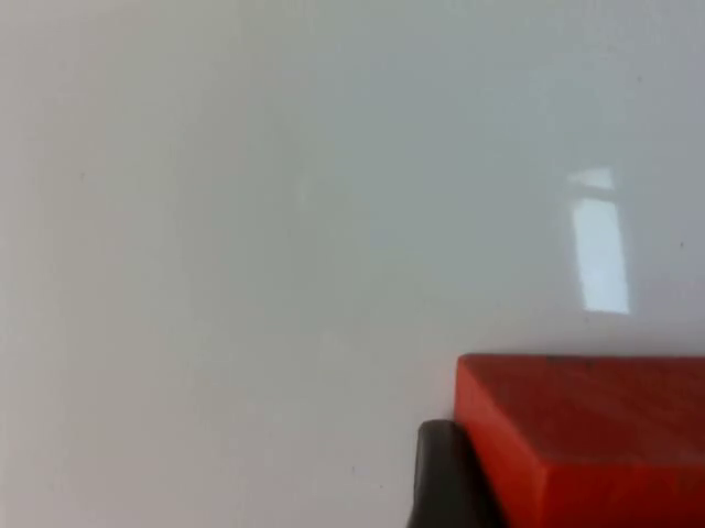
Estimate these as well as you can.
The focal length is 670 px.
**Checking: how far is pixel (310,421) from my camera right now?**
5 in

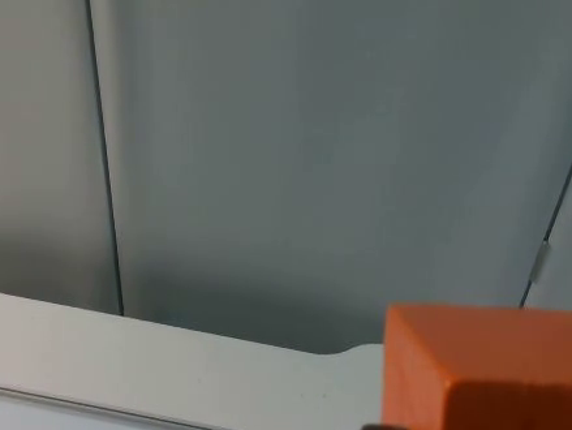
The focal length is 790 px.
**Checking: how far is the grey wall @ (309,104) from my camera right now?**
26 in

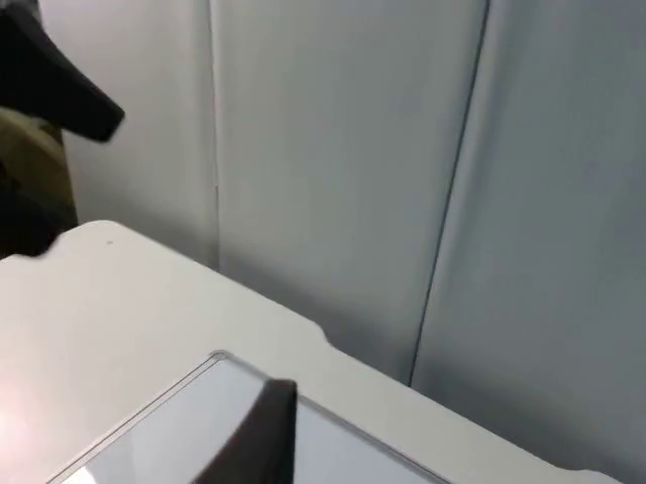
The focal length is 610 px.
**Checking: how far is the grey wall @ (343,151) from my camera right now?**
32 in

